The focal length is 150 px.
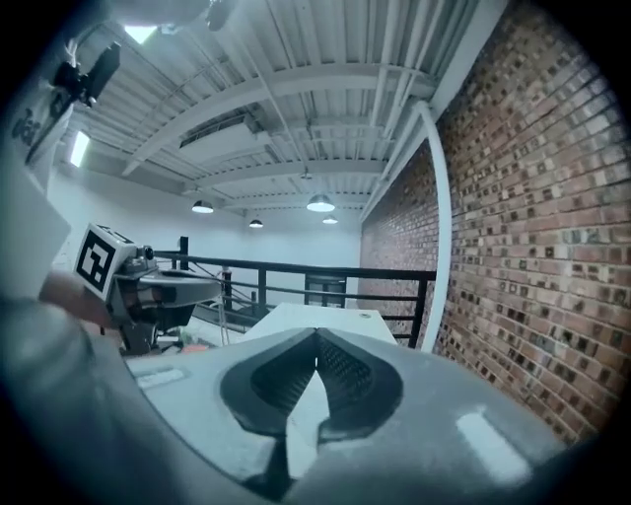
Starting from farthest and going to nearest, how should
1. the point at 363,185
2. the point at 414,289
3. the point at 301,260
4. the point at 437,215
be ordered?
the point at 301,260 > the point at 363,185 > the point at 414,289 > the point at 437,215

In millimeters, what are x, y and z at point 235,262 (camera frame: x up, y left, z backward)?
(-85, 787, -1330)

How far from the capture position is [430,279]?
1.054 metres

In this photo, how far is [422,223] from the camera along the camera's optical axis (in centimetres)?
143.8

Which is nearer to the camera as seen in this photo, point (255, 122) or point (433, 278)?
point (433, 278)

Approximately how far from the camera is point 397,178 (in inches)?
83.27

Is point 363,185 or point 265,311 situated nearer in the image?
point 265,311

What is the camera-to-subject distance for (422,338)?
122.2 cm

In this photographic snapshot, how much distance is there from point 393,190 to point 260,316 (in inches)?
108.53

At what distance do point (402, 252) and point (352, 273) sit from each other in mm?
1250

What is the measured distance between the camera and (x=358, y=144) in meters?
2.222

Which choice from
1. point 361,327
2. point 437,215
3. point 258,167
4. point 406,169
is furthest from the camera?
point 258,167

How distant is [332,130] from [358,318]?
2.562m

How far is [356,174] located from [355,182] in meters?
1.098

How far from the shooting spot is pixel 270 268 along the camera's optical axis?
50.59 inches

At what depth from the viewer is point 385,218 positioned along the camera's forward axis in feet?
9.262

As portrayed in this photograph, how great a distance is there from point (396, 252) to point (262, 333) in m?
2.239

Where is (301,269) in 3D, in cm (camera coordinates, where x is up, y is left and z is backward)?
(-12.9, 13.0, -121.2)

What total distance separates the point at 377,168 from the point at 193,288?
3.344 meters

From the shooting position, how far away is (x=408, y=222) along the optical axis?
1803 mm

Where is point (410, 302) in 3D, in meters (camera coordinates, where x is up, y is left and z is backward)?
(-0.583, -1.127, -1.587)

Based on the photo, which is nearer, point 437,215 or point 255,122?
point 437,215

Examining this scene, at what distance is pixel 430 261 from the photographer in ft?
4.157
